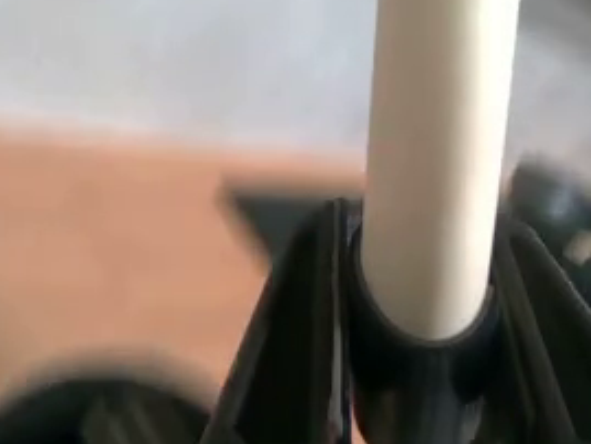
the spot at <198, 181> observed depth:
857mm
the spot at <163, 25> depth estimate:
777mm
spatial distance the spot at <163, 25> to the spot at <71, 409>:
544mm
